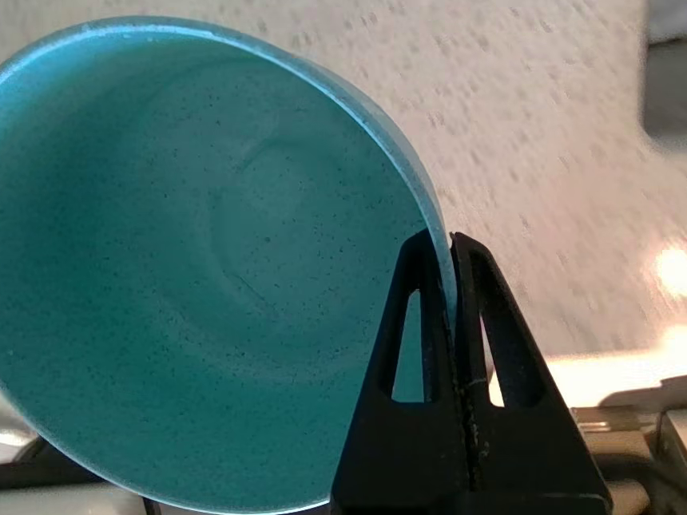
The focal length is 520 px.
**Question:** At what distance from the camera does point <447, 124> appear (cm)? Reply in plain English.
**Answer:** The estimated depth of point <447, 124> from the camera is 21.5 centimeters.

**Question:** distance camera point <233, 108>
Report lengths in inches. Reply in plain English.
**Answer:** The distance between the lens and point <233, 108> is 5.7 inches.

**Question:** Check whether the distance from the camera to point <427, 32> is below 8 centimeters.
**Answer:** No.

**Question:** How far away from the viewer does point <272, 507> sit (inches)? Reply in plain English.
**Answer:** The z-distance from the camera to point <272, 507> is 5.3 inches.

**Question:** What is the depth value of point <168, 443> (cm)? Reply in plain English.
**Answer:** The camera sees point <168, 443> at a depth of 14.6 centimeters.

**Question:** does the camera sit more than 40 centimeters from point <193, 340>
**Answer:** No.

